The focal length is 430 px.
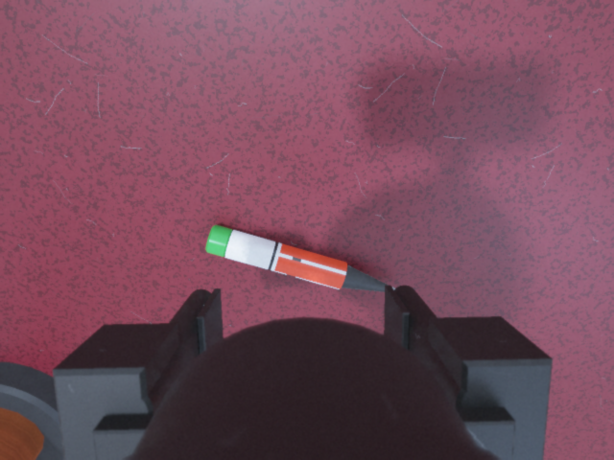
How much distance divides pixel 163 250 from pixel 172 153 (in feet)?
0.186

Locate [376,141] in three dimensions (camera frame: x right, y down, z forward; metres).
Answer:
(0.032, -0.040, 0.195)

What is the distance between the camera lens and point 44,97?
0.639 feet

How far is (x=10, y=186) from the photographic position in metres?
0.218

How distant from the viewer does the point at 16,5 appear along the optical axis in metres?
0.177

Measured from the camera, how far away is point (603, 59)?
173mm

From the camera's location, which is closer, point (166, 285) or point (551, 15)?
point (551, 15)

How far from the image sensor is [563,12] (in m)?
0.166

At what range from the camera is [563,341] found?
24.6 cm

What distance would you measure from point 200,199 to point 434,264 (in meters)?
0.125

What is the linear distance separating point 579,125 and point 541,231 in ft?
0.175

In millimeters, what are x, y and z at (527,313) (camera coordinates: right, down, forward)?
(122, 47, 237)

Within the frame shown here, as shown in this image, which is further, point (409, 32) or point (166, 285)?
point (166, 285)

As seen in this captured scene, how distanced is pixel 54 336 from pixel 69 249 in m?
0.072

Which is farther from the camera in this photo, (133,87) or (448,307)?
(448,307)

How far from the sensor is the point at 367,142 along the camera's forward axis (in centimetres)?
19.6

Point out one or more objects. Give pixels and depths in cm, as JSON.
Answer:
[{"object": "marker", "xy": [288, 260], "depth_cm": 21.4}]

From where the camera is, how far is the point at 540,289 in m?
0.229
